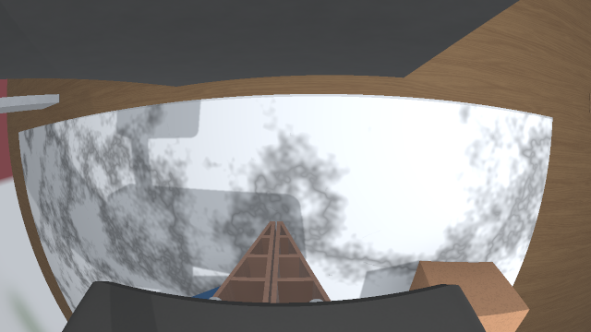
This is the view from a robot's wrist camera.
Query: Tell me the depth offset from the box seen at 478,290 to the spot at 567,226. (in metres)
Result: ~0.566 m
Query: Does the camera see the spot at 404,223 from a shorter distance than the spot at 328,80?
Result: yes
Query: Estimate the camera's range to the spot at 464,29. (in metres)
Result: ~0.278 m
Query: Estimate the camera's range to the spot at 516,41. (in metres)
Result: ~0.639 m
Query: Could you tell me how far apart the spot at 362,189 and the box seen at 478,290 really are, in metres?
Result: ~0.127 m
Query: How far is it from the spot at 567,226 over to the spot at 296,130, in metres?
Result: ~1.587 m
